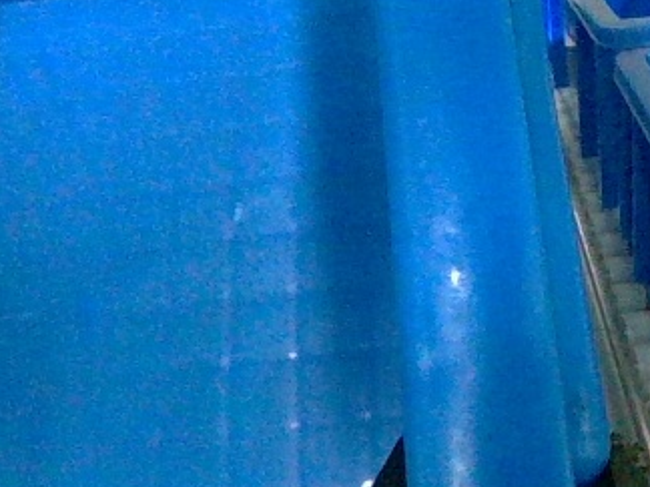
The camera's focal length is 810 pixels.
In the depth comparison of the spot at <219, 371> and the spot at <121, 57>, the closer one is the spot at <219, 371>.
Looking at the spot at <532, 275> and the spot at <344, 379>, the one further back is the spot at <344, 379>.
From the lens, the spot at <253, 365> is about 25.2 centimetres away.
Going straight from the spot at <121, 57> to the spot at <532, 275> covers 26.0 centimetres.
